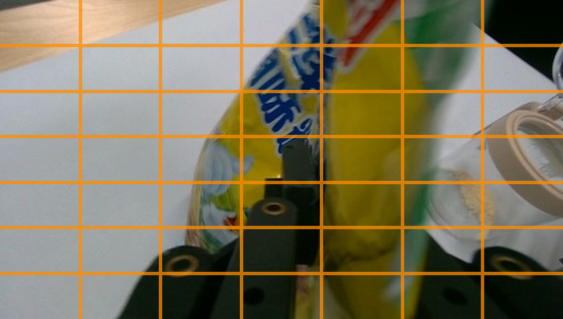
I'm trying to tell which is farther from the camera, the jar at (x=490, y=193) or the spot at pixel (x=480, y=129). spot at pixel (x=480, y=129)
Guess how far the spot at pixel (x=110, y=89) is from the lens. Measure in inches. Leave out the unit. 9.2
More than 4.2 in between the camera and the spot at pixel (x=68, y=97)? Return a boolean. True
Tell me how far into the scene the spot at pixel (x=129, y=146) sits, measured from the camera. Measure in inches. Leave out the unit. 8.5
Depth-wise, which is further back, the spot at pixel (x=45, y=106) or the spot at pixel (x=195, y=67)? spot at pixel (x=195, y=67)
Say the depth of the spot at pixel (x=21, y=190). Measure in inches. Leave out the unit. 7.2
